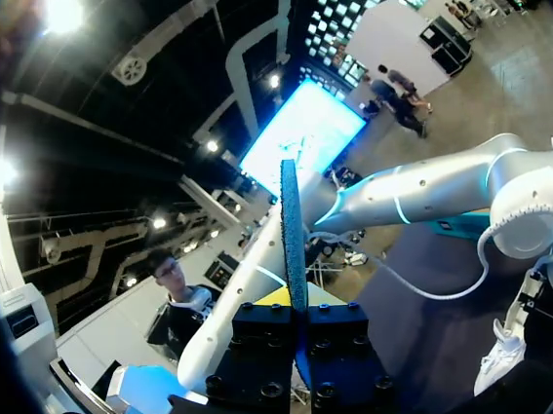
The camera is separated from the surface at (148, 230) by 18.5ft.
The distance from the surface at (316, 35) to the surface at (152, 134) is 18.4ft.
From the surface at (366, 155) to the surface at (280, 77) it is 13.0ft.
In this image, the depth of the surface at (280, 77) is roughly 20.1ft.
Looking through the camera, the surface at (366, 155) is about 18.0ft away.
